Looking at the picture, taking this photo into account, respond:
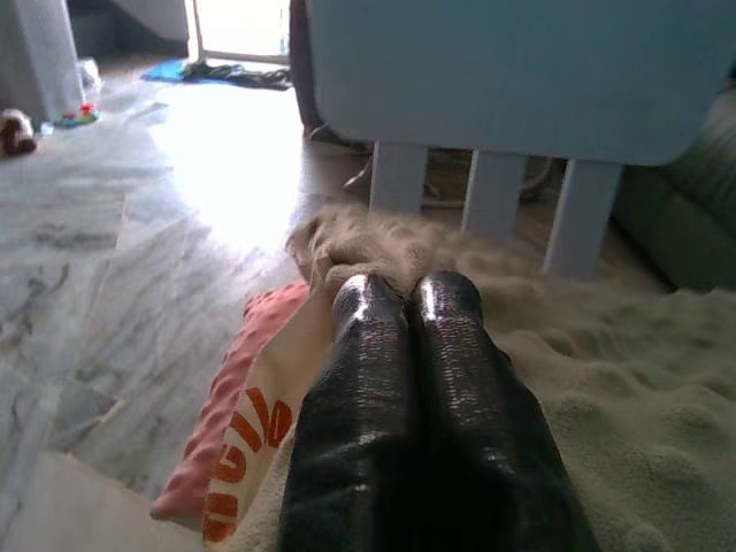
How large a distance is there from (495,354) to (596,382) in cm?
4.5

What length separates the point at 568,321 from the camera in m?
0.14

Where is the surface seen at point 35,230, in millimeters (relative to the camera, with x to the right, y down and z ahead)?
(-772, -107, 1069)

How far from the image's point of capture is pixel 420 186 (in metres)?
0.42

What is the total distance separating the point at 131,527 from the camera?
586mm

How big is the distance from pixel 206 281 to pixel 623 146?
805mm

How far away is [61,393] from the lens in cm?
73.9

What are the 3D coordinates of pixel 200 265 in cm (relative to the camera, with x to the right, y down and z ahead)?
(-37.2, -2.6, 101.4)

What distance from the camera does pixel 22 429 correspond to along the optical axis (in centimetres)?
68.6

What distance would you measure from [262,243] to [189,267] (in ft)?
0.58

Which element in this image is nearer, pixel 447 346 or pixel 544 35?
pixel 447 346

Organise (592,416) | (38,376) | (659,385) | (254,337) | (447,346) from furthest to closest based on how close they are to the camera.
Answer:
(38,376), (254,337), (659,385), (592,416), (447,346)

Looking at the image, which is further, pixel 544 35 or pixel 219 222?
pixel 219 222

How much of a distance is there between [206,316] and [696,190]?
38.69 inches

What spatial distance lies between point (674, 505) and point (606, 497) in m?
0.01

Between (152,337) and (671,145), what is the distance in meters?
0.82

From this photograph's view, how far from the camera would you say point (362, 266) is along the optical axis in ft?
0.37

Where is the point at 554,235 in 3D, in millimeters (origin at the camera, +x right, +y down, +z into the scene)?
(178, -41, 459)

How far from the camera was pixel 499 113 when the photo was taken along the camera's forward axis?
398 millimetres

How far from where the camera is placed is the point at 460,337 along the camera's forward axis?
0.228ft

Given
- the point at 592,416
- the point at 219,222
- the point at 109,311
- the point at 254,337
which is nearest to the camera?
the point at 592,416

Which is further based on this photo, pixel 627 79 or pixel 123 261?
pixel 123 261

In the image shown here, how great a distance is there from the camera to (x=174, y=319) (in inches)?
34.73
